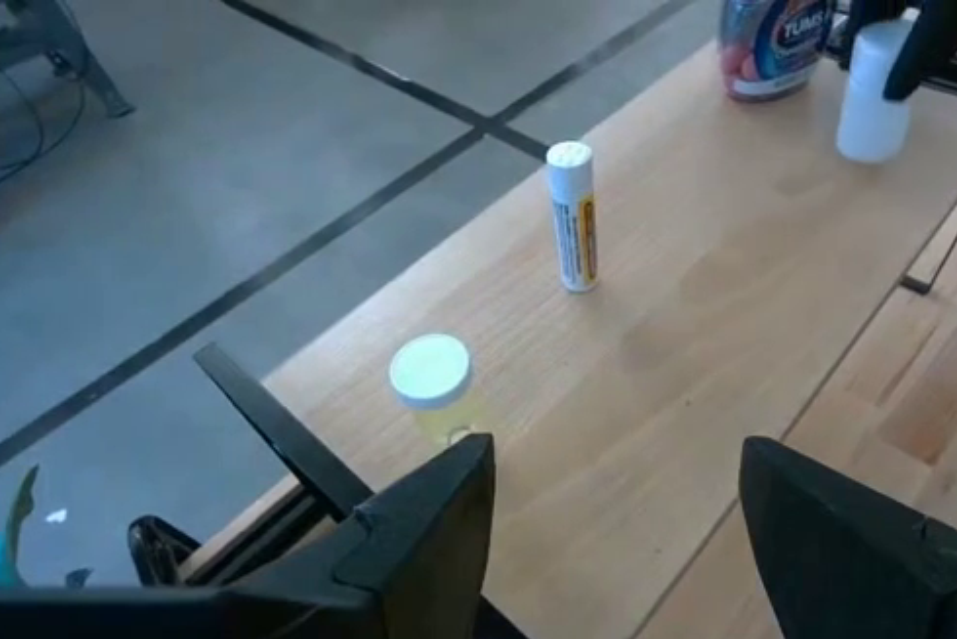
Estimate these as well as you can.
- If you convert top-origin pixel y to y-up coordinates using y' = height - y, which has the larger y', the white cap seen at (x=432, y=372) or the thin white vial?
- the thin white vial
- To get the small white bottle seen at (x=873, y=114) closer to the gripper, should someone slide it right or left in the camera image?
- left
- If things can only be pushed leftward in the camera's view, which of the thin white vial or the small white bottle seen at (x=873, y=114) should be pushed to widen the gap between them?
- the thin white vial
